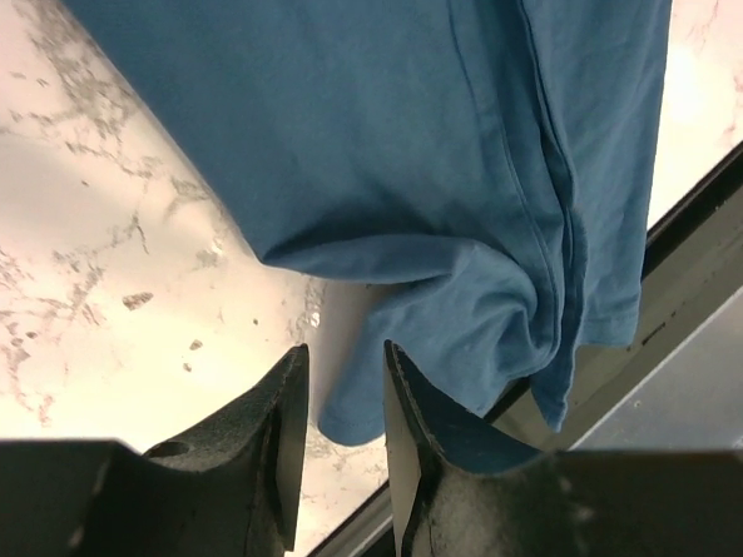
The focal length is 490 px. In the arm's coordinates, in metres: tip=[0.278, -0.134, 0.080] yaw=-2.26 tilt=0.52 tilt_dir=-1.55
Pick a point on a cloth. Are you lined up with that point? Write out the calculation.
Cloth: at (446, 145)
Where the gripper would land: (285, 269)
Error right in the picture ≈ 0.078 m
Error up in the picture ≈ 0.038 m
Picture right, in the arm's axes = (cos(yaw), sin(yaw)) = (cos(-2.26), sin(-2.26)) = (-0.636, -0.772)
Picture up, in the arm's axes = (-sin(yaw), cos(yaw)) = (0.772, -0.636)
Move = error right × picture right + error up × picture up = 0.078 × (-0.636, -0.772) + 0.038 × (0.772, -0.636) = (-0.020, -0.084) m
Target = tip + move = (0.278, -0.134) + (-0.020, -0.084) = (0.258, -0.218) m
Distance to move = √((-0.020)² + (-0.084)²) = 0.086 m
Lined up (within 0.02 m)? 0.086 ≥ 0.02, so no
